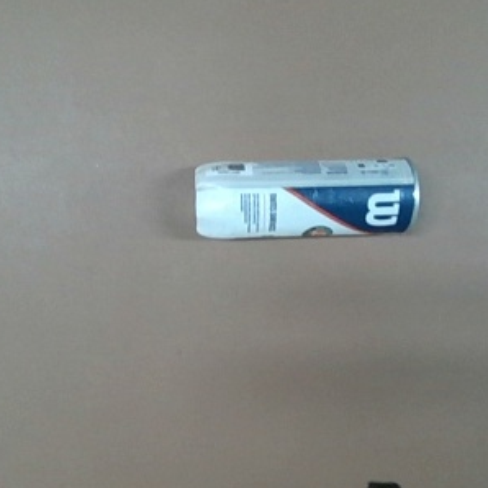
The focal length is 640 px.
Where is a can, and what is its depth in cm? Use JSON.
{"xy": [285, 198], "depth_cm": 59.7}
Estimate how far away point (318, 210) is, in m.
0.602
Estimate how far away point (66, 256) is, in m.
0.666
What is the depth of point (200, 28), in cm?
64.8
